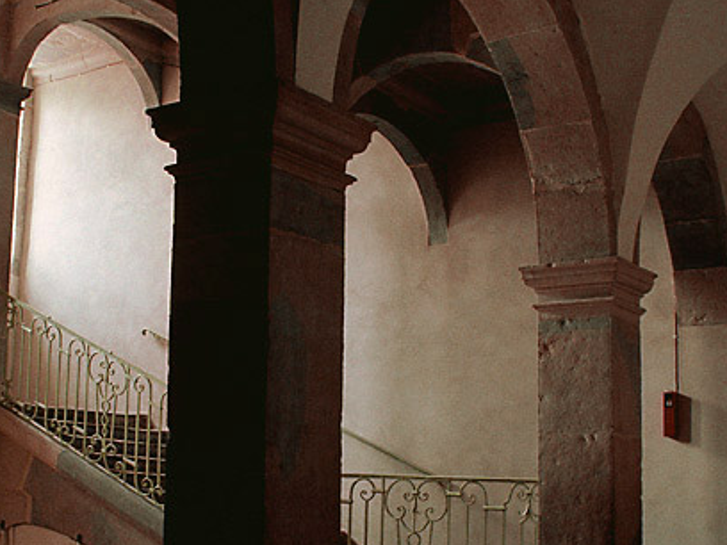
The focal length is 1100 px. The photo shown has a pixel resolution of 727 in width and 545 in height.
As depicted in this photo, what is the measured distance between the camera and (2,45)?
8909 mm

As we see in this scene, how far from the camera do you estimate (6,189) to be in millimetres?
9068

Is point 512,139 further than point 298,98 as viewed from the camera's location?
Yes

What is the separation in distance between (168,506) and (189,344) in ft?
1.80

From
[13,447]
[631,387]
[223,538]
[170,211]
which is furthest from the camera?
[170,211]

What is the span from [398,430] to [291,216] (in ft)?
19.8

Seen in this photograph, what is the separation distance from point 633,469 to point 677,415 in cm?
214

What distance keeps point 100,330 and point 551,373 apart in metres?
6.15

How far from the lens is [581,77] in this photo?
19.6 ft

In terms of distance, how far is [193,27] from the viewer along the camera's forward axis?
3860mm

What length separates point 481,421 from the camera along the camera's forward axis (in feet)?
29.7

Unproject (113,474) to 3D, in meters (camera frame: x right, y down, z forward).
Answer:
(-1.77, 1.43, 7.68)

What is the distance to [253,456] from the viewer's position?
11.5 feet

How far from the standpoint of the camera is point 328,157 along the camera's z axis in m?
3.84

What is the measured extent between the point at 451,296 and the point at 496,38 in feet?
12.2

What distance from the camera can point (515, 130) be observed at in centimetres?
917

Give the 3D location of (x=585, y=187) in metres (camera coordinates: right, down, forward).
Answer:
(1.24, -0.47, 6.16)

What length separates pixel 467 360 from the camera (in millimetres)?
9189

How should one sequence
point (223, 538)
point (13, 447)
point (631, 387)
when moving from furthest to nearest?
point (13, 447), point (631, 387), point (223, 538)

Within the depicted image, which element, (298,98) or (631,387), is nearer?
(298,98)

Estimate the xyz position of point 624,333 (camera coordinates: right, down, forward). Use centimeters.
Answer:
(148, 35, 618)

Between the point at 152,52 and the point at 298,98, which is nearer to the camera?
the point at 298,98

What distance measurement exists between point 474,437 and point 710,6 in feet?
13.8
